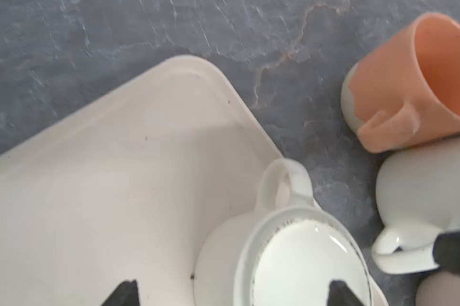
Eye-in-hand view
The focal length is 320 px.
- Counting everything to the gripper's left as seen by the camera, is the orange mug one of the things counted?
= no
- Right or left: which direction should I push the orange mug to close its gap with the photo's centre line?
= left
